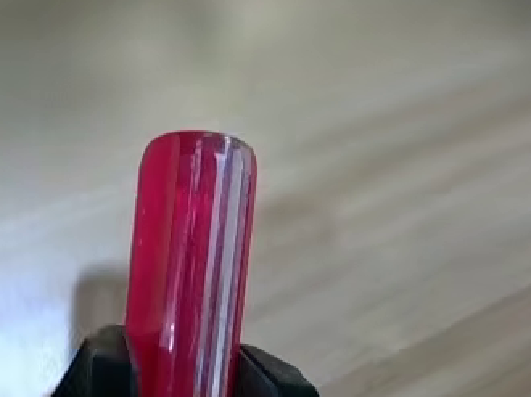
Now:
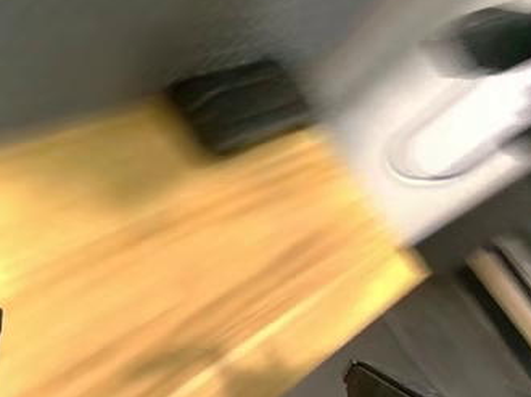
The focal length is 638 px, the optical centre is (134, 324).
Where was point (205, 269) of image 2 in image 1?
out of view
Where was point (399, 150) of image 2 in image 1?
out of view
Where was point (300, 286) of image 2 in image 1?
out of view
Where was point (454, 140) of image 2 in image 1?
out of view
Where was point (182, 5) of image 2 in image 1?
out of view
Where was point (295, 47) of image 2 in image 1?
out of view
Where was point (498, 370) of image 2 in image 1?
out of view
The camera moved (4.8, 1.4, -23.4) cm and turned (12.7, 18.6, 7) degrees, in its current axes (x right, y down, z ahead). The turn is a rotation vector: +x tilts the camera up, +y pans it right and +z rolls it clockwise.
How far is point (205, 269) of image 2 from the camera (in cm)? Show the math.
In image 1: out of view, so can't triangulate
Depth: about 54.2 cm
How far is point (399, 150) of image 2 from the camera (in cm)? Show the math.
In image 1: out of view, so can't triangulate
Depth: about 101.9 cm
